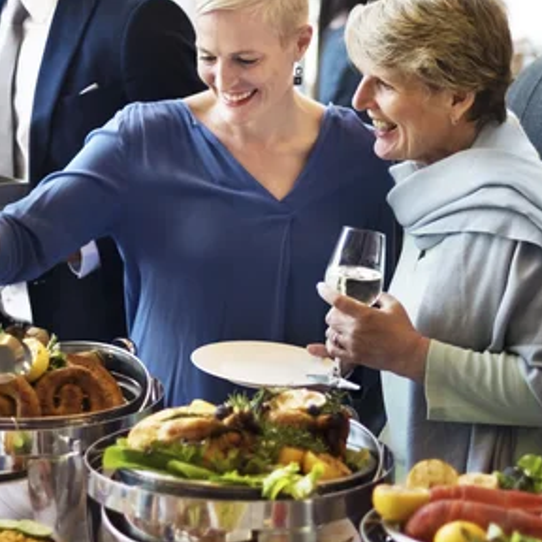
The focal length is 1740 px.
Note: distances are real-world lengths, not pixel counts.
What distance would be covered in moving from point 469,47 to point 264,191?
1.49 ft

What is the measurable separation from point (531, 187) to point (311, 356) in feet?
1.32

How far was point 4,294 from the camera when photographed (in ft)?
11.5

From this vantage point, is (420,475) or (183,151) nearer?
(420,475)

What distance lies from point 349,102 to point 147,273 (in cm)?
128

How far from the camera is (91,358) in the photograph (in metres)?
2.51

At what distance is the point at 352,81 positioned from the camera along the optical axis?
13.3 ft

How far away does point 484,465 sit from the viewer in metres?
2.58

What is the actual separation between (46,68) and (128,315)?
1.96 feet

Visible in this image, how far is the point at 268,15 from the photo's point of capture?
2711 mm

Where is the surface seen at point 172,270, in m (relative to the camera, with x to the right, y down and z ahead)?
(-0.16, 0.00, 2.85)

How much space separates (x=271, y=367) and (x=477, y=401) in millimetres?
305

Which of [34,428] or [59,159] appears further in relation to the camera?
[59,159]

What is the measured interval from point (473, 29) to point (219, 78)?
1.38ft

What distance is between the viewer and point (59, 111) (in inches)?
133

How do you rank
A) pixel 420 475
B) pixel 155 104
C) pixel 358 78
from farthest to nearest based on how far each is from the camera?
pixel 358 78 > pixel 155 104 > pixel 420 475

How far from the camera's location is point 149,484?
2056mm

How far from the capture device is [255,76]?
2.74m

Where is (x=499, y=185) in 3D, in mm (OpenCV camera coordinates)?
(333, -125, 2536)

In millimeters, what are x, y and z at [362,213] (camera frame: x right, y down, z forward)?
(151, -95, 2885)

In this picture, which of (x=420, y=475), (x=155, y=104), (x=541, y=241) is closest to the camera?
(x=420, y=475)

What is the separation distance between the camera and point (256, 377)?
7.74ft
